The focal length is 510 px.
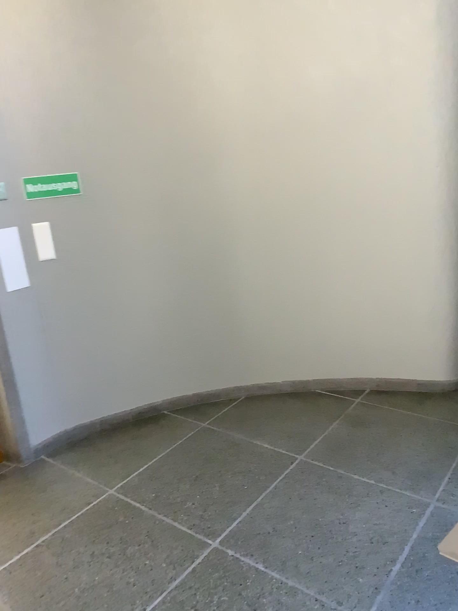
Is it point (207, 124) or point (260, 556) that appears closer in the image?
point (260, 556)

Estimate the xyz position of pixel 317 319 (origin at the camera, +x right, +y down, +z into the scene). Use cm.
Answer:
(58, 14, 331)

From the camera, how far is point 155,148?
294cm

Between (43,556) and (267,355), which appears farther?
(267,355)

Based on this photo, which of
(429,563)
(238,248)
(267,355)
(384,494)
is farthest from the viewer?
(267,355)

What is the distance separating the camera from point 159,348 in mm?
3250

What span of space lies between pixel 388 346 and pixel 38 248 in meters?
2.22

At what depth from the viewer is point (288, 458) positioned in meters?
2.68

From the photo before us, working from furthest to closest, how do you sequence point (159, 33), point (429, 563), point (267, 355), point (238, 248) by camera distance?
point (267, 355)
point (238, 248)
point (159, 33)
point (429, 563)

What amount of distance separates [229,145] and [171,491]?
6.38ft

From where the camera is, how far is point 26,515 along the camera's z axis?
7.94ft

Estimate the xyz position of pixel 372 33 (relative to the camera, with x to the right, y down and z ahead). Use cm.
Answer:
(80, -147, 281)

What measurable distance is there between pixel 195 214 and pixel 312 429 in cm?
145

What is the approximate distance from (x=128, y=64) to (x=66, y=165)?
0.65 meters

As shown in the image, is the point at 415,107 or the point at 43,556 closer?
the point at 43,556

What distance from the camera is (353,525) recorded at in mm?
2160

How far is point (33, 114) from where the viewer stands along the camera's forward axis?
2662 millimetres

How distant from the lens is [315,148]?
3.02m

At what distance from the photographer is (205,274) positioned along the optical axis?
3203mm

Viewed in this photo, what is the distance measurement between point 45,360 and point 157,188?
1193 millimetres

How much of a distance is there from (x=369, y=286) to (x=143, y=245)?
1.43m

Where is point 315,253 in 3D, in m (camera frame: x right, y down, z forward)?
(0.55, -0.29, 3.20)

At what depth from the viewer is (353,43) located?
2834 mm
